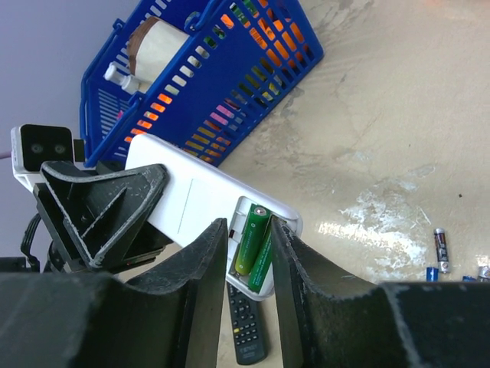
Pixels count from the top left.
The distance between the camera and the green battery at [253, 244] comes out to 15.3 centimetres.
